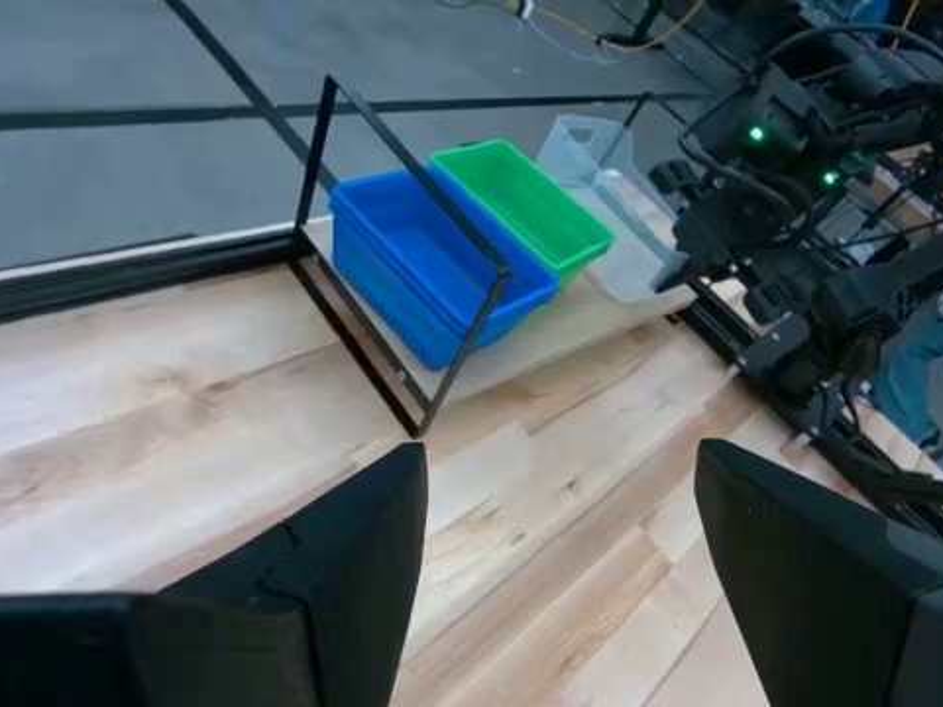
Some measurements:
Question: Report the distance the blue basket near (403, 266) lies ahead of the fingertips along the gripper's heading. (in centimetres) Use a full sentence.
Answer: The blue basket lies ahead of the gripper tips, along the gripper axis, by 33.7 cm.

Question: Is the blue basket positioned to the left or right of the gripper in this frame? Use a full sentence.
Answer: In the photo, the blue basket is found to the left of the gripper.

